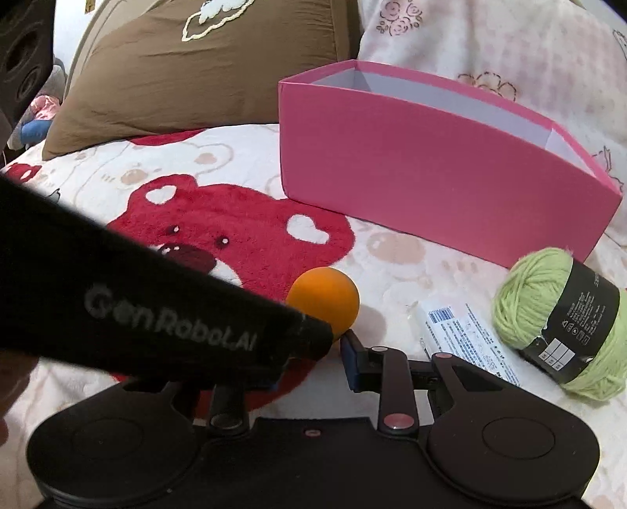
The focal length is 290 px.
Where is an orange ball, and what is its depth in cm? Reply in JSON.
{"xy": [325, 294], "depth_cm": 12.6}
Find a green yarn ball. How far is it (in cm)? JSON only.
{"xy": [530, 292], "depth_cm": 14.1}
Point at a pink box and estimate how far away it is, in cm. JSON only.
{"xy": [445, 161], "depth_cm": 17.5}
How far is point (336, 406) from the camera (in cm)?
13.5
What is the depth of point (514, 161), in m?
0.150
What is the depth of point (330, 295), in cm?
12.6
